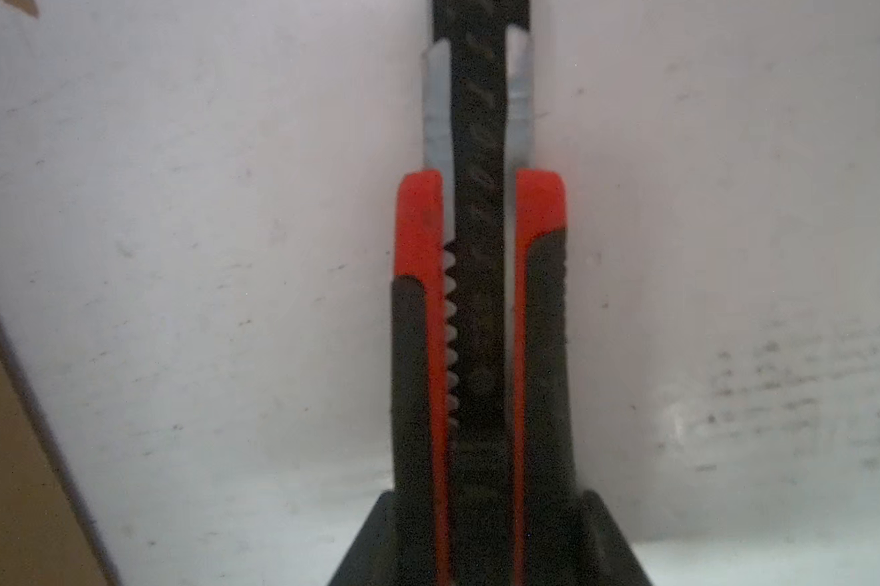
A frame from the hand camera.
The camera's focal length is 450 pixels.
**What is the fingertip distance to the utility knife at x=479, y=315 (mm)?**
43 mm

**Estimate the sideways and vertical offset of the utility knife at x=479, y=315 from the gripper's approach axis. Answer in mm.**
left 1 mm; up 43 mm

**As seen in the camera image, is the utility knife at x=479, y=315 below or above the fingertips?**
above

